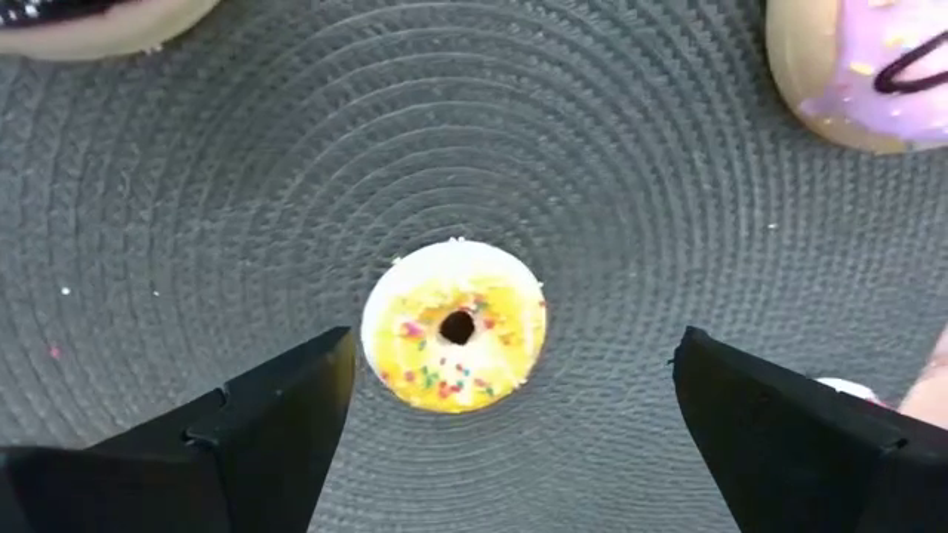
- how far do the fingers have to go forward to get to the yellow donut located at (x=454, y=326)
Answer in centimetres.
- 1.2 centimetres.
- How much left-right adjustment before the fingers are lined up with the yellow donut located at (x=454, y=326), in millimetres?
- Best guess: 16 millimetres to the left.
